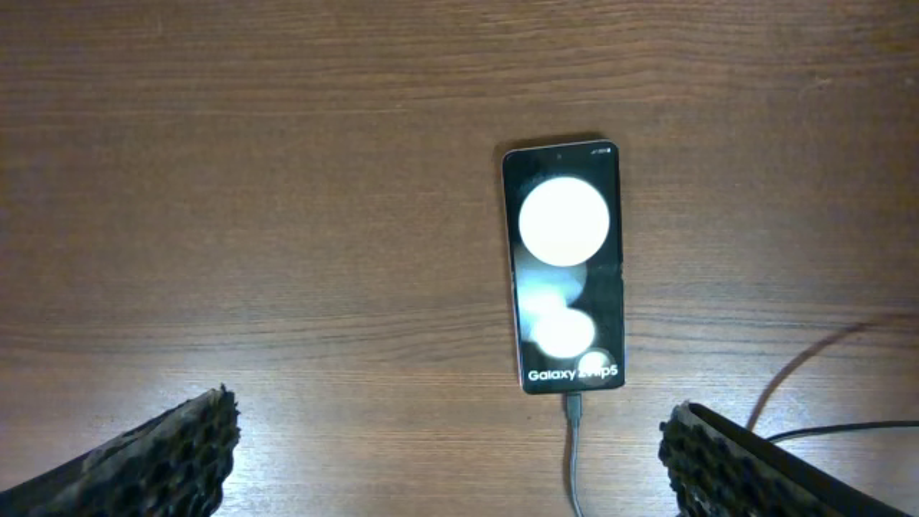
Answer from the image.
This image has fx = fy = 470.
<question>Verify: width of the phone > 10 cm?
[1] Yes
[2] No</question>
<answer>2</answer>
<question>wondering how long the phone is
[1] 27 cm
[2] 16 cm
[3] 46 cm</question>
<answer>2</answer>
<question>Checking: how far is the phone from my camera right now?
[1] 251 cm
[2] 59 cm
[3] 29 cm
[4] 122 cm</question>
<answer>3</answer>
